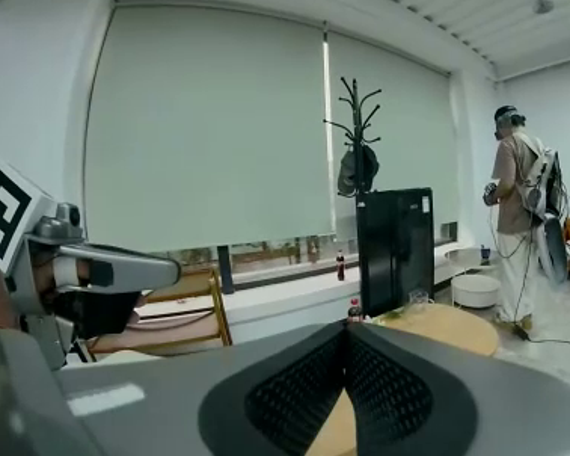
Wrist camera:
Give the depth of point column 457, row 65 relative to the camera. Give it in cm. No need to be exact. Roughly 173 centimetres.
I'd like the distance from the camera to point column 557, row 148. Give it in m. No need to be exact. Roughly 1.33 metres.
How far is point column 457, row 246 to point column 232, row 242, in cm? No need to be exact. Roughly 227 centimetres.
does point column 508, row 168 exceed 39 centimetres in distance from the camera Yes.
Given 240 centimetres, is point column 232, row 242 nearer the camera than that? Yes.
